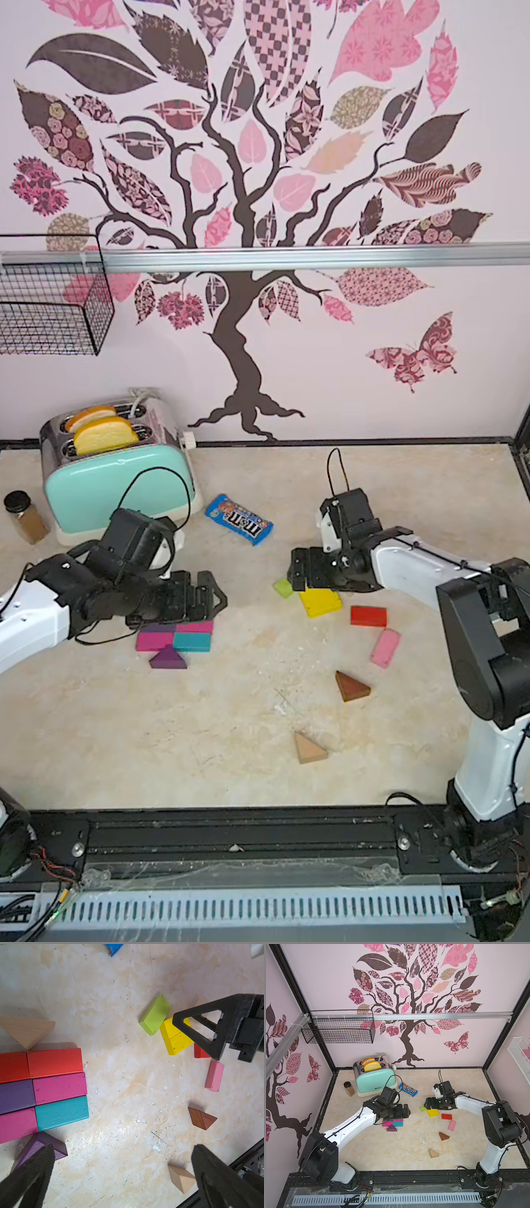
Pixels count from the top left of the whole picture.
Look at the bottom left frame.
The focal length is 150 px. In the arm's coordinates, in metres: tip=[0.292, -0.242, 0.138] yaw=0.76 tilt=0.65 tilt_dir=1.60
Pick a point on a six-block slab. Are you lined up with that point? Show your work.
Six-block slab: at (22, 1092)
Where the gripper would land if it went straight down: (83, 1111)
Gap right in the picture: about -0.066 m
Gap up in the picture: about 0.027 m
Picture right, in the arm's axes = (cos(yaw), sin(yaw)) = (cos(0.76), sin(0.76)) = (0.725, 0.689)
Picture up, in the arm's axes = (-sin(yaw), cos(yaw)) = (-0.689, 0.725)
Move = gap right * picture right + gap up * picture up = -0.066 * (0.725, 0.689) + 0.027 * (-0.689, 0.725) = (-0.066, -0.026) m
Goal = tip + move = (0.292, -0.242) + (-0.066, -0.026) = (0.226, -0.268) m
Length of the move = sqrt((-0.066)^2 + (-0.026)^2) = 0.071 m
Lined up (within 0.02 m)? 0.071 >= 0.02, so no
